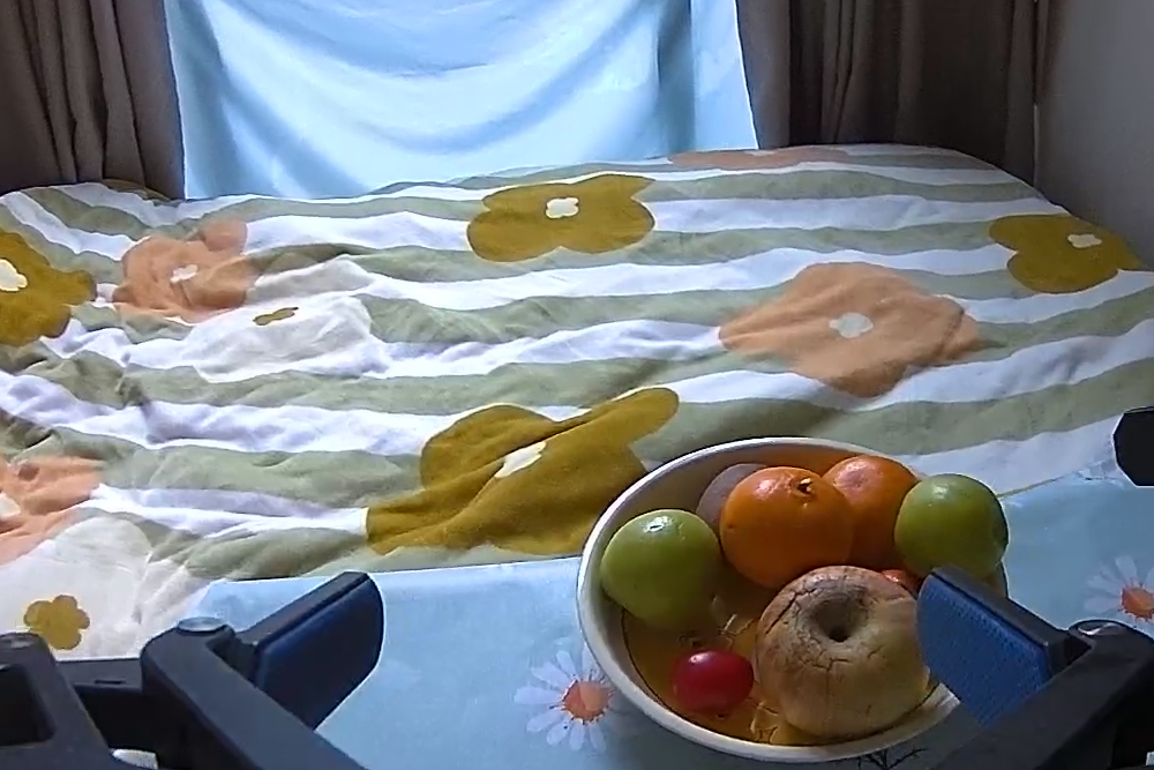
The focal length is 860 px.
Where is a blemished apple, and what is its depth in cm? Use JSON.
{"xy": [838, 660], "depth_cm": 30.6}
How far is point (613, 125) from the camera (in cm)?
159.8
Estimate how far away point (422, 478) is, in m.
0.796
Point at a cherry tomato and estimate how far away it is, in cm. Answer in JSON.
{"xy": [710, 681], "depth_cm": 34.2}
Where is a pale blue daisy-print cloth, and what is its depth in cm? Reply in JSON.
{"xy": [486, 707], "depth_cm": 36.6}
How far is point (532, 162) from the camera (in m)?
1.598
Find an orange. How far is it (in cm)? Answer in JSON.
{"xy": [787, 524], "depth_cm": 35.7}
